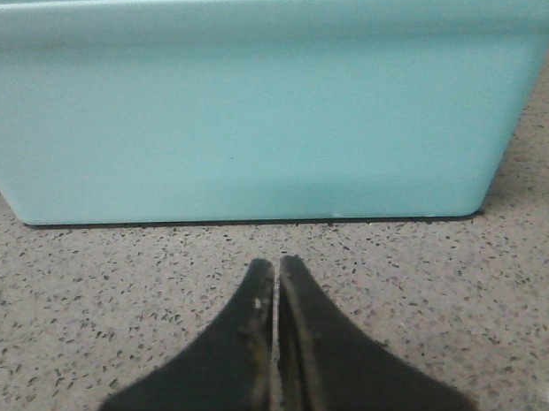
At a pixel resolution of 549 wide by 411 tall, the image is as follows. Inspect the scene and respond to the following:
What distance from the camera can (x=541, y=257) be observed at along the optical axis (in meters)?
0.19

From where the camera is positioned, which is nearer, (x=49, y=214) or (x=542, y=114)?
(x=49, y=214)

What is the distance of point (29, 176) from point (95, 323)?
0.239 feet

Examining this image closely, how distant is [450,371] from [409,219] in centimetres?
7.8

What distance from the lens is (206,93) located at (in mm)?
164

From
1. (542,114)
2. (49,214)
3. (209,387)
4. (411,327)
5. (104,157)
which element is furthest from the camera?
(542,114)

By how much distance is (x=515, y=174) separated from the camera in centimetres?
23.8

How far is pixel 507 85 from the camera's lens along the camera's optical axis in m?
0.16

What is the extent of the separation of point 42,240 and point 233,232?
0.09 metres

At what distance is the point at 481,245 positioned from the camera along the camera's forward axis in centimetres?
19.6

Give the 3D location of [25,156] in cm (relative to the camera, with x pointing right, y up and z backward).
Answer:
(-10.6, 2.1, -18.6)

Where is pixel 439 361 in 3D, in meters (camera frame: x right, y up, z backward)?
(0.057, -0.054, -0.154)

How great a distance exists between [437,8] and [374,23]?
0.81 inches

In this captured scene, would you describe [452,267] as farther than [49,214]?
No

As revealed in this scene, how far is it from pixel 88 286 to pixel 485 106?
0.18 m

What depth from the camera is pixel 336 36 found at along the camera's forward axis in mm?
149

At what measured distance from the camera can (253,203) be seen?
20.3cm

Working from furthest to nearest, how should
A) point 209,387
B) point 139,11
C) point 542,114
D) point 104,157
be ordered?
point 542,114
point 104,157
point 139,11
point 209,387

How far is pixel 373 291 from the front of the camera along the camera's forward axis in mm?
179

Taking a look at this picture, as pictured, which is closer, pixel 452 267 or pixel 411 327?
pixel 411 327

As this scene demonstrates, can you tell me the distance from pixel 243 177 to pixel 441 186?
0.09 m

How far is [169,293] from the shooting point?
18.3cm

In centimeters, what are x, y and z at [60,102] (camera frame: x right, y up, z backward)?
(-8.3, 4.0, -16.8)
